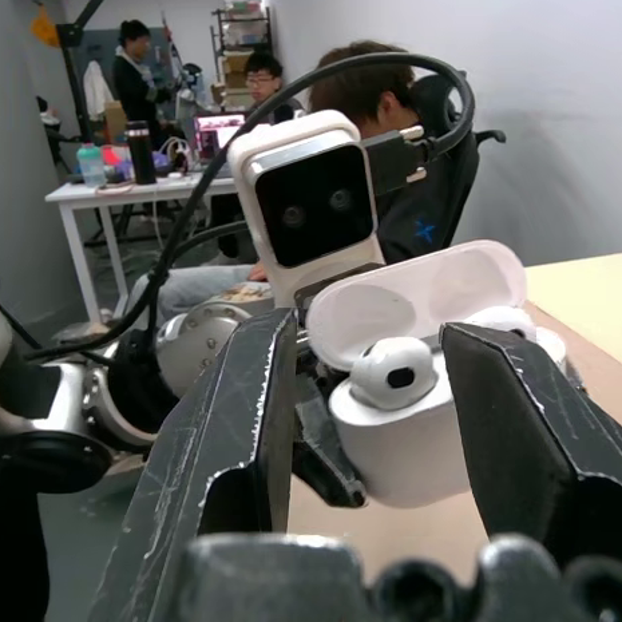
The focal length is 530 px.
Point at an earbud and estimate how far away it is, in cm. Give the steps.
Location: (392, 375)
Edge pixels: (351, 373), (435, 373)
Size in the image = 435 - 351 = 84 px
Real size ≈ 2.2 cm
Distance from the camera = focal length · real size / size in the image = 530 · 2.2 / 84 = 13.9 cm
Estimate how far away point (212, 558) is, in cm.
4.4
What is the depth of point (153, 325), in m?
0.282
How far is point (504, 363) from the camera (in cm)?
7.4
